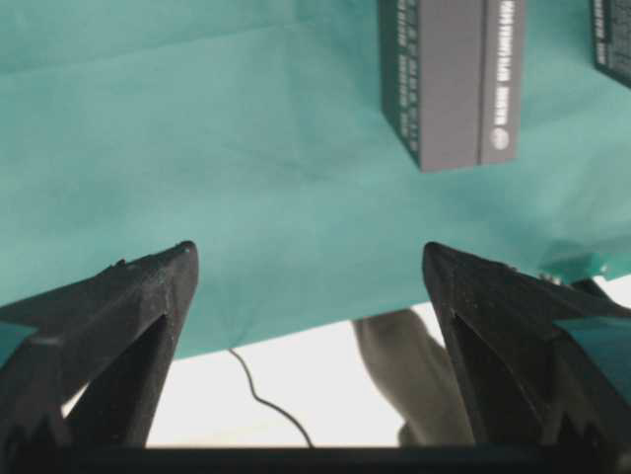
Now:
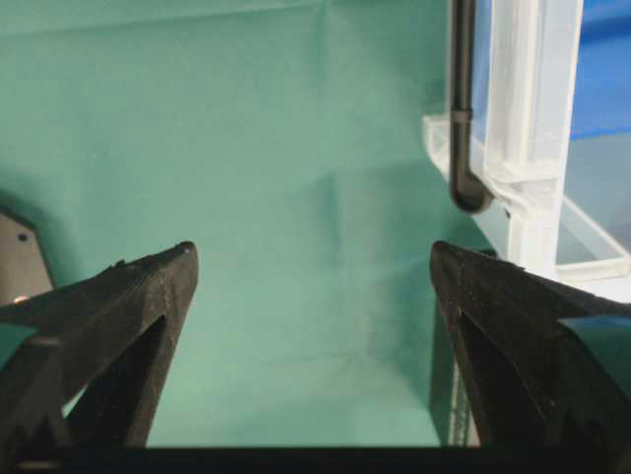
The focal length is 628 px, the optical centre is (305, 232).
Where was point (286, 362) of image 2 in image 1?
[195, 38]
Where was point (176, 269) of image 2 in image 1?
on the gripper
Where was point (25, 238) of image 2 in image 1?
out of view
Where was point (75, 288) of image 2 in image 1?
on the gripper
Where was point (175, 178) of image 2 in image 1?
out of view
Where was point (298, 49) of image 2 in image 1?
out of view
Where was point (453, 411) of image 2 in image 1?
[402, 55]
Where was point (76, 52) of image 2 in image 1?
out of view
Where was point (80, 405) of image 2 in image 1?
on the gripper
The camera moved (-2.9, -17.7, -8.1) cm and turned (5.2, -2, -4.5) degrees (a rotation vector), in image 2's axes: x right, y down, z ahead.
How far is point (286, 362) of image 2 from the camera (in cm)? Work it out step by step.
Same point in image 1: (195, 38)
Lens distortion: small
Without the rotation = (195, 38) rotated by (-5.2, 2, 4.5) degrees = (233, 93)
Disparity in y = 93 − 362 = -269 px
Pixels from centre = 93 − 232 = -139 px
Depth = (focal length × move down − pixels from centre × move ahead) ÷ disparity = (628 × (-17.7) − (-139) × (-8.1)) ÷ (-269) = (-11115.6 − 1125.9) ÷ (-269) = -12241.5 ÷ (-269) = 45.5 cm
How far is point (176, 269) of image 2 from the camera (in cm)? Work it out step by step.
Same point in image 1: it moves with the camera, so can't triangulate
Depth by eye ≈ 14.7 cm
